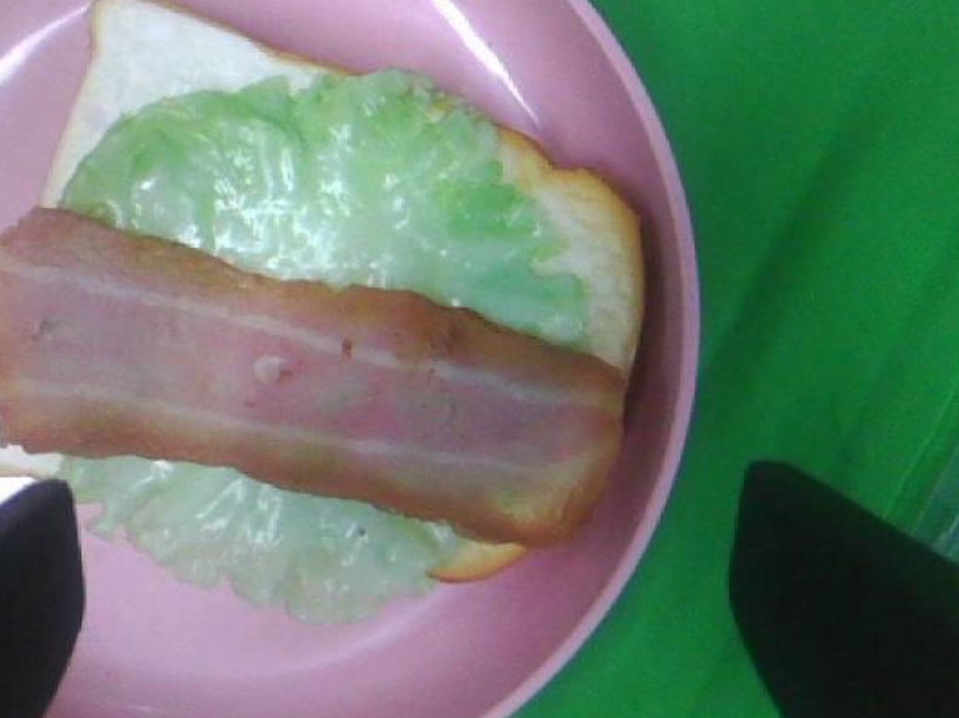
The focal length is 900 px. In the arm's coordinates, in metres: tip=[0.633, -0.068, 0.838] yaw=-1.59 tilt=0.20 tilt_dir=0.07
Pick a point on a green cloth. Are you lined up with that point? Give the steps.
Green cloth: pixel (797, 35)
Where the gripper would land: (395, 409)
Offset right in the picture ≈ 0.097 m
Offset up in the picture ≈ 0.080 m
Picture right, in the arm's axes = (cos(yaw), sin(yaw)) = (cos(-1.59), sin(-1.59)) = (-0.019, -1.000)
Picture up, in the arm's axes = (-sin(yaw), cos(yaw)) = (1.000, -0.019)
Move = offset right * picture right + offset up * picture up = 0.097 * (-0.019, -1.000) + 0.080 * (1.000, -0.019) = (0.078, -0.099) m
Goal = tip + move = (0.633, -0.068) + (0.078, -0.099) = (0.711, -0.167) m
Distance to move = sqrt(0.078^2 + (-0.099)^2) = 0.126 m
Lined up (within 0.02 m)? 0.126 >= 0.02, so no
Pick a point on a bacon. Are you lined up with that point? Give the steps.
Bacon: pixel (125, 344)
Where the gripper would land: (395, 409)
Offset right in the picture ≈ -0.054 m
Offset up in the picture ≈ 0.012 m
Picture right, in the arm's axes = (cos(yaw), sin(yaw)) = (cos(-1.59), sin(-1.59)) = (-0.019, -1.000)
Picture up, in the arm's axes = (-sin(yaw), cos(yaw)) = (1.000, -0.019)
Move = offset right * picture right + offset up * picture up = -0.054 * (-0.019, -1.000) + 0.012 * (1.000, -0.019) = (0.013, 0.054) m
Goal = tip + move = (0.633, -0.068) + (0.013, 0.054) = (0.646, -0.014) m
Distance to move = sqrt(0.013^2 + 0.054^2) = 0.056 m
Lined up (within 0.02 m)? 0.056 >= 0.02, so no
